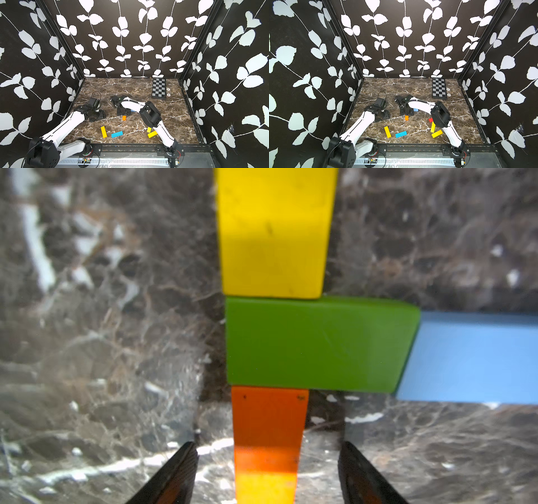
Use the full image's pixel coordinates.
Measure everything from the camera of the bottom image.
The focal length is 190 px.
* **the light blue block at (x=471, y=356) left-right relation to gripper:** right
* **fingertip distance (the long yellow block at (x=274, y=231)):** 8.9 cm
* **the green block at (x=317, y=345) L/R of the fingertips:** right
* **wrist-cam vertical offset from the gripper axis to the green block at (x=317, y=345):** 5.9 cm up
* **required TCP move to reach the orange block at (x=269, y=423):** 0.1 cm right, then 2.7 cm up, then 1.0 cm back
